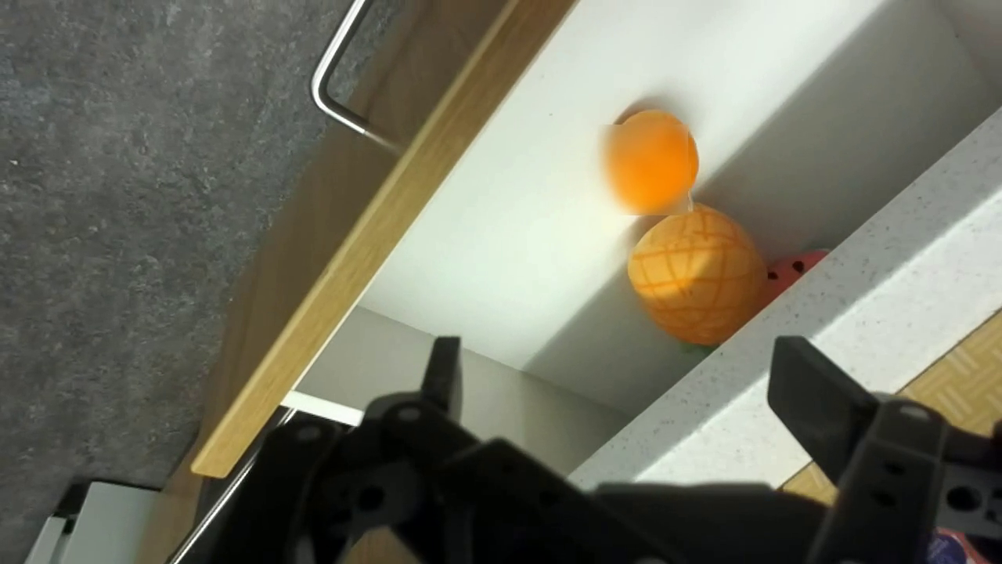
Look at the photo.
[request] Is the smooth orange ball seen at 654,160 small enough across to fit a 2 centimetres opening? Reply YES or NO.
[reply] NO
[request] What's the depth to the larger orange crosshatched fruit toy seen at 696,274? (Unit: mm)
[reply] 338 millimetres or so.
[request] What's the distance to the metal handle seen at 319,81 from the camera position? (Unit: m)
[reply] Approximately 0.285 metres.
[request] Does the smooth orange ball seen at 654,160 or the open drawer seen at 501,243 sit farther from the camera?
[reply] The open drawer is the more distant one.
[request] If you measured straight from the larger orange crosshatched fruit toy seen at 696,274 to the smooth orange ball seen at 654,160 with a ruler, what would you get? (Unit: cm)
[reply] That's roughly 7.2 centimetres.
